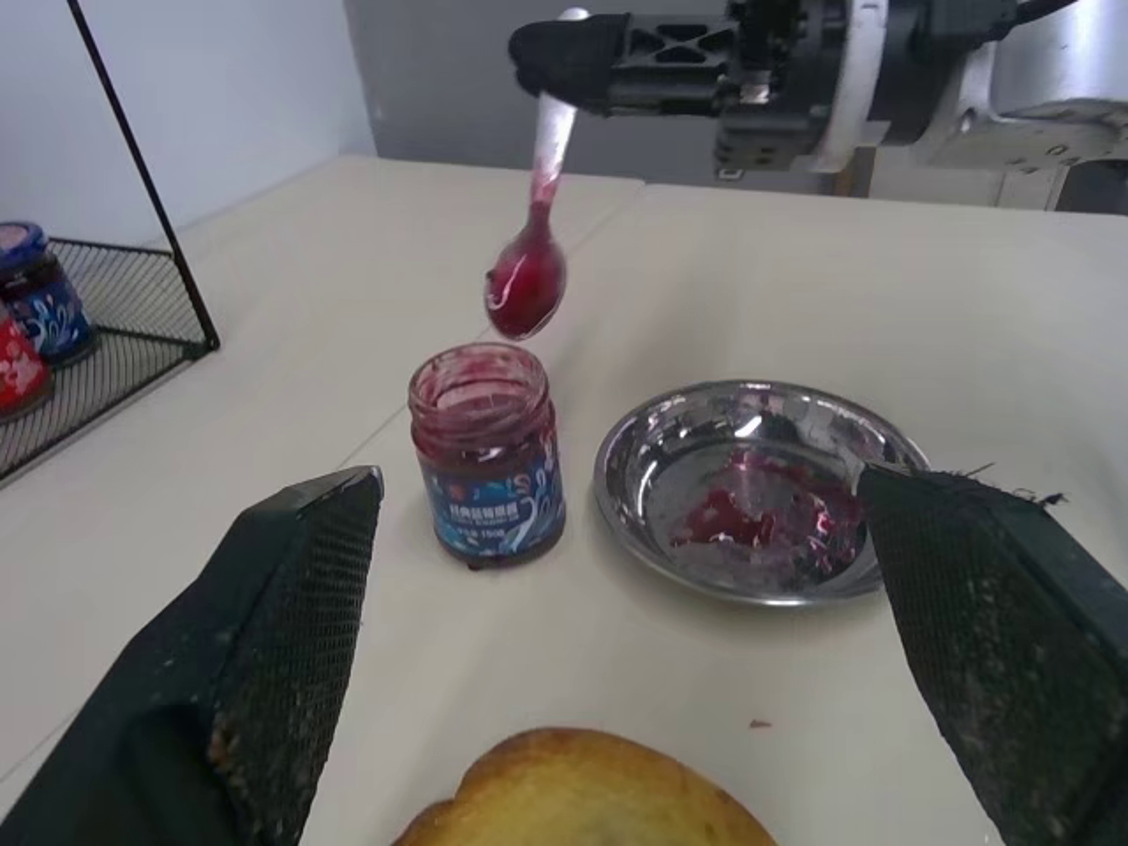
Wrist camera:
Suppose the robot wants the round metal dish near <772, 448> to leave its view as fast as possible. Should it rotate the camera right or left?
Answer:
left
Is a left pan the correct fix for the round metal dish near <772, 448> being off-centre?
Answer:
no
